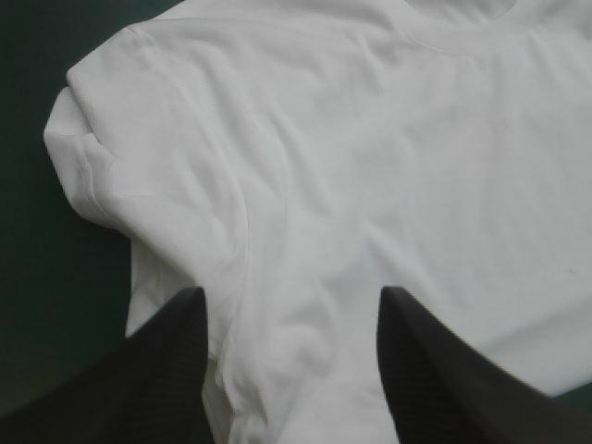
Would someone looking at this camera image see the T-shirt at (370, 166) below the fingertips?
No
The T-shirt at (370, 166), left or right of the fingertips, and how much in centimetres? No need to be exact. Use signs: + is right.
5
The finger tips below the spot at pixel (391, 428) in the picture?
No
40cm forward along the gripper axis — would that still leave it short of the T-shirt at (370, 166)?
No
